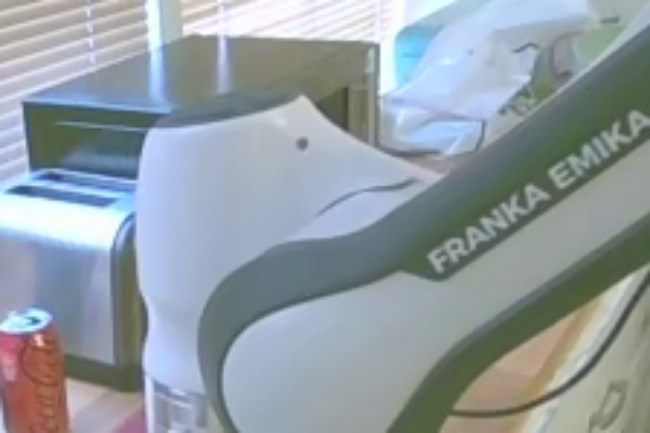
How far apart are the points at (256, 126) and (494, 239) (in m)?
0.15
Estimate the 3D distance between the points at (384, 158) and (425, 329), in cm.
13.8
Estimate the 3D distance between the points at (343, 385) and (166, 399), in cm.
16.0
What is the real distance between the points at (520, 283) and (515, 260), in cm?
0.8
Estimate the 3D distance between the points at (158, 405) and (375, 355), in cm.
17.8
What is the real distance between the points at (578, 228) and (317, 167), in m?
0.15
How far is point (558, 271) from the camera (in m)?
0.37
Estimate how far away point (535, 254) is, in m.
0.37
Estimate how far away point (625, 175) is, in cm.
35.5
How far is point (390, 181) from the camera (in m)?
0.49
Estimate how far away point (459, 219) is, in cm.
37.7
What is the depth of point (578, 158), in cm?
35.7
